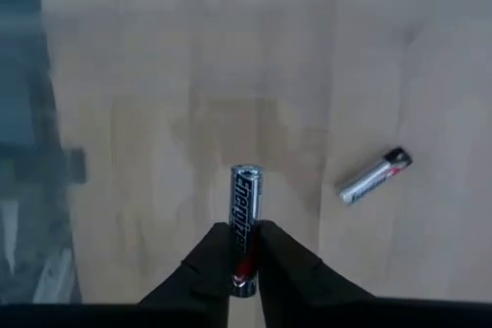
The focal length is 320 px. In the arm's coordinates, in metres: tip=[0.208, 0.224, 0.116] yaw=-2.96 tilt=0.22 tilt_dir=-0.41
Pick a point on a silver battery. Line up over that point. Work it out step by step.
Silver battery: at (244, 211)
Spot straight below the gripper: (252, 165)
Error right in the image ≈ 0.003 m
Error up in the image ≈ 0.012 m (as if seen from straight overhead; perspective puts the point's pixel below the landing spot)
Image right, in the arm's axes = (cos(yaw), sin(yaw)) = (cos(-2.96), sin(-2.96)) = (-0.984, -0.181)
Image up, in the arm's axes = (-sin(yaw), cos(yaw)) = (0.181, -0.984)
Move = error right * image right + error up * image up = 0.003 * (-0.984, -0.181) + 0.012 * (0.181, -0.984) = (-0.001, -0.012) m
Target = tip + move = (0.208, 0.224) + (-0.001, -0.012) = (0.207, 0.212) m
Distance to move = sqrt((-0.001)^2 + (-0.012)^2) = 0.012 m
Lined up already (within 0.02 m)? 0.012 < 0.02, so yes
